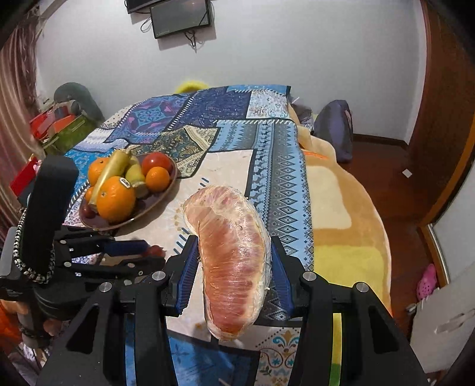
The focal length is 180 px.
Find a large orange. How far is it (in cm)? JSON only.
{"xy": [116, 197], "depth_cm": 19.5}
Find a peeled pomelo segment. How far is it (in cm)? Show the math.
Pixel: (228, 227)
Opposite edges: (202, 266), (270, 252)
Size in pixels = √((270 − 202)² + (266 − 252)²) = 69 px
Actual size ≈ 3.8 cm
Distance from the camera = focal length × actual size ÷ size in pixels = 180 × 3.8 ÷ 69 = 9.9 cm
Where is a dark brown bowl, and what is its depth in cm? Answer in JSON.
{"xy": [96, 225], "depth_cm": 21.5}
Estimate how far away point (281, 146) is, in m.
0.335
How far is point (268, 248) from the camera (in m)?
0.096
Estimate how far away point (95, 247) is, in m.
0.152
